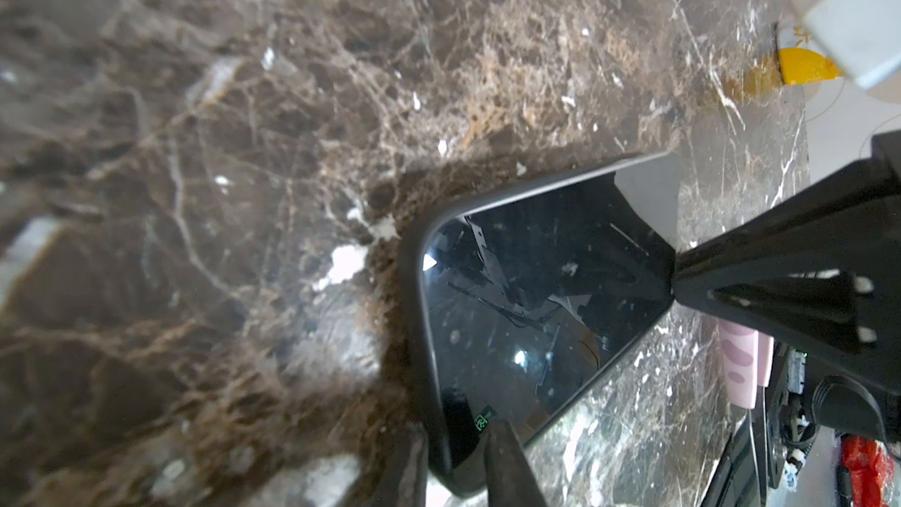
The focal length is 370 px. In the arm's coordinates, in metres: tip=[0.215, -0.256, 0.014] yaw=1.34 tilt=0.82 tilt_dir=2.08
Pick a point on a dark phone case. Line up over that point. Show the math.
Dark phone case: at (419, 235)
Spot straight below the gripper: (453, 447)
Offset right in the image ~ -0.011 m
Offset up in the image ~ 0.051 m
Image right, in the arm's axes = (cos(yaw), sin(yaw)) = (cos(1.34), sin(1.34)) = (0.229, 0.973)
Image up, in the arm's axes = (-sin(yaw), cos(yaw)) = (-0.973, 0.229)
Move = offset right * image right + offset up * image up = -0.011 * (0.229, 0.973) + 0.051 * (-0.973, 0.229) = (-0.052, 0.001) m
Goal = tip + move = (0.215, -0.256) + (-0.052, 0.001) = (0.163, -0.255) m
Length of the move = sqrt((-0.052)**2 + 0.001**2) = 0.052 m
Lined up already (within 0.02 m)? 0.052 >= 0.02, so no
